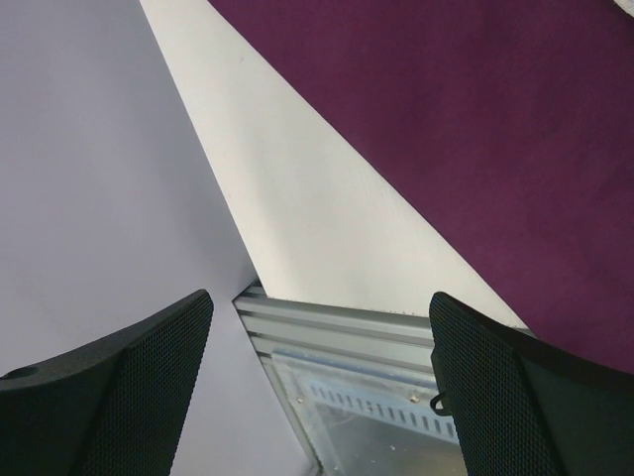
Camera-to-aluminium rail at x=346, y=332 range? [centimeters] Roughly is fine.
34 cm
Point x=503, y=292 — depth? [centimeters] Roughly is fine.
24 cm
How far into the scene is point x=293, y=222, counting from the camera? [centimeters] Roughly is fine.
30 cm
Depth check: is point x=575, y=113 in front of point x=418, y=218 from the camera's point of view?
yep
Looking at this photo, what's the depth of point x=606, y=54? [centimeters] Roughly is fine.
15 cm
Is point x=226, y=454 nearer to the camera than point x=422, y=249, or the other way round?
point x=422, y=249
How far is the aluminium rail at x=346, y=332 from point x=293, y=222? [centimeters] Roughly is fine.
11 cm
